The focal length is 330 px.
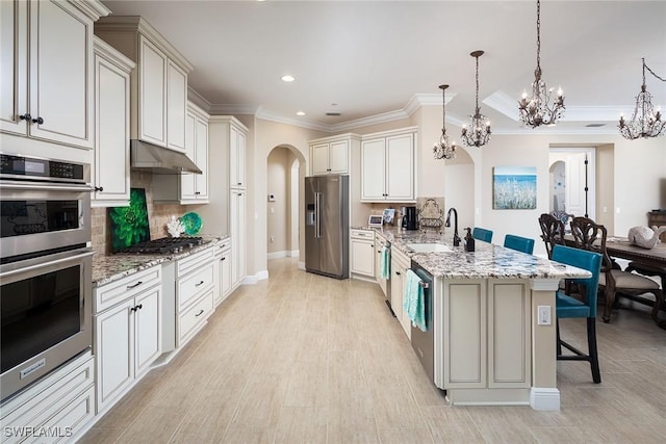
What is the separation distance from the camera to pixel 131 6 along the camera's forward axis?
2.61m

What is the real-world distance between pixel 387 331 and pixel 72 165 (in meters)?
2.98

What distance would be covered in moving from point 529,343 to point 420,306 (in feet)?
2.34

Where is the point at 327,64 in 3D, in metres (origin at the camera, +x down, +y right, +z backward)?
(-1.81, -0.07, -3.78)

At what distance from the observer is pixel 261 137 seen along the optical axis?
5703mm

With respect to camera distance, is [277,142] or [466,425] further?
[277,142]

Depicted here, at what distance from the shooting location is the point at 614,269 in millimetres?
4117

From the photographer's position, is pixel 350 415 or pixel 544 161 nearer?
pixel 350 415

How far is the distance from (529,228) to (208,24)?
6717mm

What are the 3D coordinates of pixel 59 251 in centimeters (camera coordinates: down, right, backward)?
(15, -139, -167)

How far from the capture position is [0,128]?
144cm

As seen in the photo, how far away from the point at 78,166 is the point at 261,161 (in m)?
3.96

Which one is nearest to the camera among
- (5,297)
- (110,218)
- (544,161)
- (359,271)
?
(5,297)

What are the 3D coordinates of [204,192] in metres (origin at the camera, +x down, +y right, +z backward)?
(-0.39, -1.71, -4.37)

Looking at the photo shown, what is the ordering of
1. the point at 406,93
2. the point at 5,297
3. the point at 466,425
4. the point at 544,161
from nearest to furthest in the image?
the point at 5,297
the point at 466,425
the point at 406,93
the point at 544,161

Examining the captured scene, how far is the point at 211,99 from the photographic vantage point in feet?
16.6

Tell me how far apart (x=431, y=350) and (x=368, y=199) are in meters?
3.77

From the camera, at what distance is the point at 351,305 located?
434 cm

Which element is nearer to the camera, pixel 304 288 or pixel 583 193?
pixel 304 288

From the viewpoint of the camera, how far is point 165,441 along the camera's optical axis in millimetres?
1843

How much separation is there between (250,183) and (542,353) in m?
4.53

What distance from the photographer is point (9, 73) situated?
1.50m

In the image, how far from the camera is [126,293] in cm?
219
